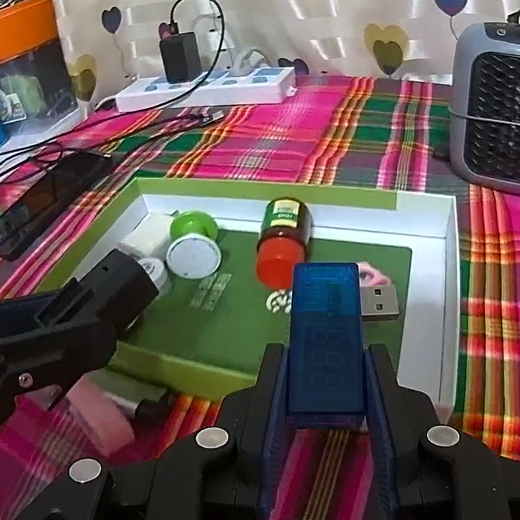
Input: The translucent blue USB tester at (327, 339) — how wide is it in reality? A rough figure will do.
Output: 2 centimetres or so.
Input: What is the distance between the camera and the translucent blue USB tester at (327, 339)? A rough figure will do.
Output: The translucent blue USB tester at (327, 339) sits about 12 centimetres away.
